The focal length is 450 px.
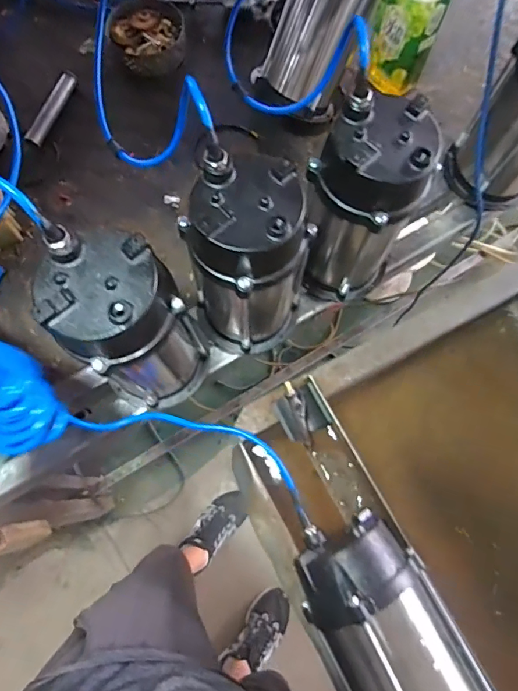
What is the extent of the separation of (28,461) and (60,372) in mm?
123

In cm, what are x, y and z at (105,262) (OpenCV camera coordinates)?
(-13.7, -7.4, 40.1)

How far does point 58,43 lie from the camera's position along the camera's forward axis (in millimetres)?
779

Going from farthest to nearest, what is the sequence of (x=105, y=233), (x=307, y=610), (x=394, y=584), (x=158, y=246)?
(x=158, y=246)
(x=307, y=610)
(x=394, y=584)
(x=105, y=233)

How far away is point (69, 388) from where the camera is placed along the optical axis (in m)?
0.612

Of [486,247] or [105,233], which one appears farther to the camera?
[486,247]

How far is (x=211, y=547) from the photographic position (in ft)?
3.917

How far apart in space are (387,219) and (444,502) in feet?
1.730

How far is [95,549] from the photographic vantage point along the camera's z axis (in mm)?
1271

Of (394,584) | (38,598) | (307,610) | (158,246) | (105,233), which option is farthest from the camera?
(38,598)

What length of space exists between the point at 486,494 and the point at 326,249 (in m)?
0.508

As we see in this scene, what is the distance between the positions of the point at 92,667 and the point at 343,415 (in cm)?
54.0

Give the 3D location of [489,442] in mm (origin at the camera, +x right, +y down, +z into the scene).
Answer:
(394, 166, 770)

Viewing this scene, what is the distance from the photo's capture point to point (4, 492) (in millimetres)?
583

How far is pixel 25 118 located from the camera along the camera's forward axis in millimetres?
721

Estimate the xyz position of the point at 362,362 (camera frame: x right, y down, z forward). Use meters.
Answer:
(0.146, 0.024, 0.636)

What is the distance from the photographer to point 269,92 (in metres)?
0.697

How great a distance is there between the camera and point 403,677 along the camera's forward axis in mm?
426

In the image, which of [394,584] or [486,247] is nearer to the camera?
[394,584]

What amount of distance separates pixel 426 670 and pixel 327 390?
32.5cm

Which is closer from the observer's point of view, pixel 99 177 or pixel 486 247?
pixel 99 177

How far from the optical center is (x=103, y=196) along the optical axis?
0.722m

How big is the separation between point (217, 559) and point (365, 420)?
2.227 feet
